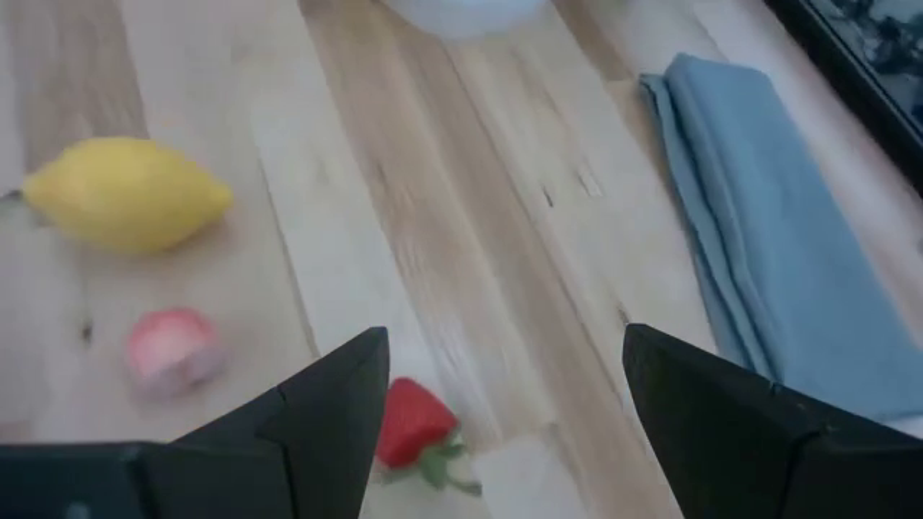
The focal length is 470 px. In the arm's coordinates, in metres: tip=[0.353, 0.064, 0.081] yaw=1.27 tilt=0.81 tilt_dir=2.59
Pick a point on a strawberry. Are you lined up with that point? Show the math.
Strawberry: pixel (416, 424)
Where the gripper would land, going straight down: (439, 390)
Error right in the image ≈ -0.009 m
Error up in the image ≈ -0.013 m
Image right, in the arm's axes = (cos(yaw), sin(yaw)) = (cos(1.27), sin(1.27)) = (0.296, 0.955)
Image up, in the arm's axes = (-sin(yaw), cos(yaw)) = (-0.955, 0.296)
Move = error right × image right + error up × image up = -0.009 × (0.296, 0.955) + (-0.013) × (-0.955, 0.296) = (0.010, -0.012) m
Target = tip + move = (0.353, 0.064) + (0.010, -0.012) = (0.363, 0.052) m
Length of the move = √(0.010² + (-0.012)²) = 0.016 m
Lined up (within 0.02 m)? 0.016 < 0.02, so yes
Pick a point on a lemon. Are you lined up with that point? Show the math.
Lemon: pixel (124, 195)
Where the gripper would land, going straight down: (439, 390)
Error right in the image ≈ -0.116 m
Error up in the image ≈ 0.058 m
Image right, in the arm's axes = (cos(yaw), sin(yaw)) = (cos(1.27), sin(1.27)) = (0.296, 0.955)
Image up, in the arm's axes = (-sin(yaw), cos(yaw)) = (-0.955, 0.296)
Move = error right × image right + error up × image up = -0.116 × (0.296, 0.955) + 0.058 × (-0.955, 0.296) = (-0.090, -0.094) m
Target = tip + move = (0.353, 0.064) + (-0.090, -0.094) = (0.263, -0.030) m
Length of the move = √((-0.090)² + (-0.094)²) = 0.130 m
Lined up (within 0.02 m)? 0.130 ≥ 0.02, so no
